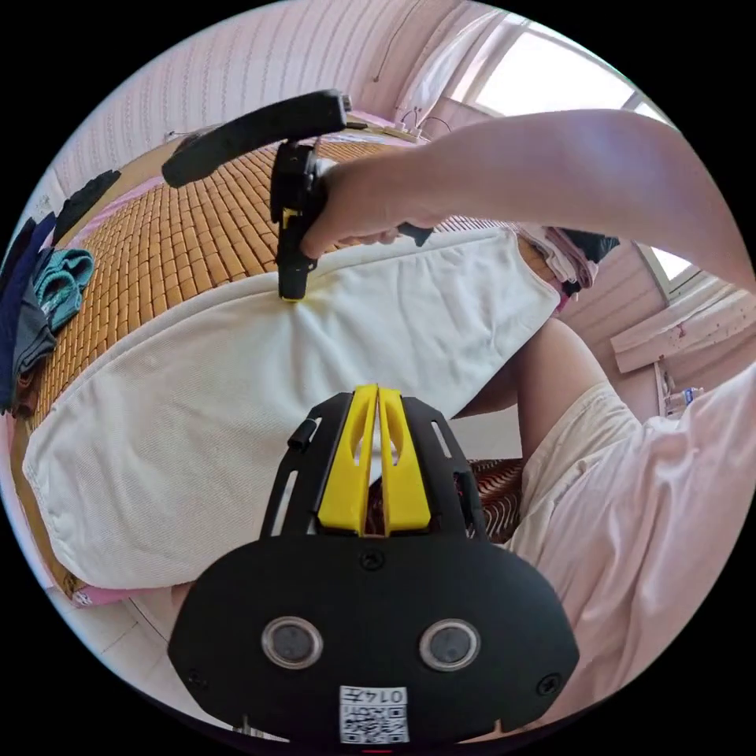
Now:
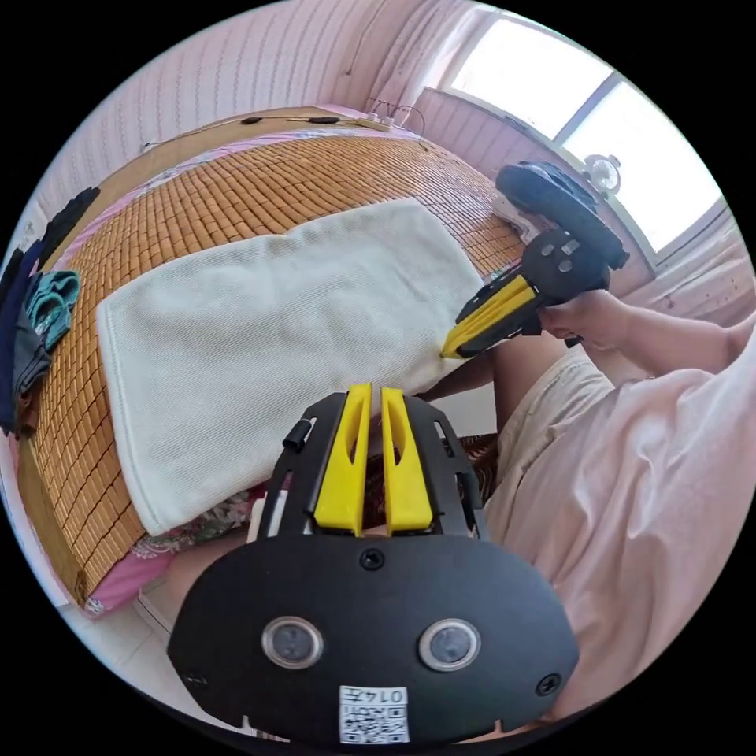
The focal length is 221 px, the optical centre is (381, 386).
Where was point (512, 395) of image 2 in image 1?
[538, 422]
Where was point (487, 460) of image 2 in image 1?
[512, 487]
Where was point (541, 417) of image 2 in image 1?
[570, 448]
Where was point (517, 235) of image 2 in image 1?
[543, 259]
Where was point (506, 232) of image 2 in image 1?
[532, 255]
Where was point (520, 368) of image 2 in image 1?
[549, 396]
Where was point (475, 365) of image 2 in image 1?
[498, 384]
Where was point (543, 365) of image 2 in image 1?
[572, 395]
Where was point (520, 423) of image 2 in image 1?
[549, 453]
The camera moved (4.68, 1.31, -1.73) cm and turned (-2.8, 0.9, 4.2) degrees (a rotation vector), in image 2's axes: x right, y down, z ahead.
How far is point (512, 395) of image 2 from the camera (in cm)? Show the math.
Match in image 1: (538, 422)
Lens distortion: too large to triangulate
Estimated depth: about 36.5 cm
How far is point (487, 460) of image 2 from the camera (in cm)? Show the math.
Match in image 1: (512, 487)
Lens distortion: too large to triangulate
Estimated depth: about 36.7 cm
